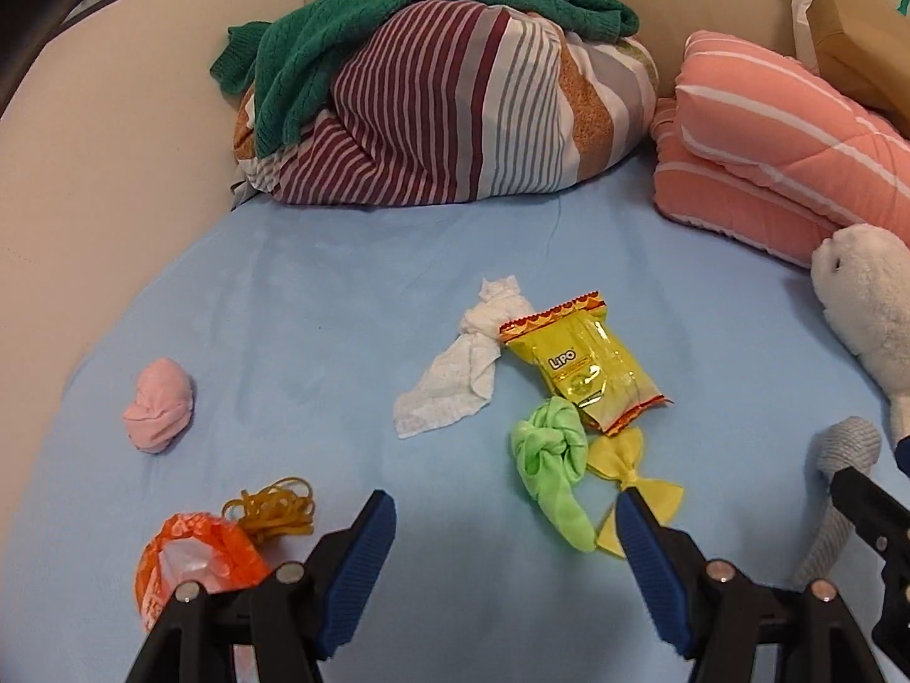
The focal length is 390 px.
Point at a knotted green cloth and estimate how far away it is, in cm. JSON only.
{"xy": [549, 444], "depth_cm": 17.5}
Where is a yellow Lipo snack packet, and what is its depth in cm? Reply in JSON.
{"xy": [583, 362], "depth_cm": 20.1}
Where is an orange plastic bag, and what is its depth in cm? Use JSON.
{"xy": [200, 546], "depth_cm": 11.8}
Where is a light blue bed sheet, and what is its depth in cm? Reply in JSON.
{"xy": [507, 671], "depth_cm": 13.6}
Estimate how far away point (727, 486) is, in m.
0.178
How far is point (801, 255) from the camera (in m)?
0.275
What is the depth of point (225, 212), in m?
0.453
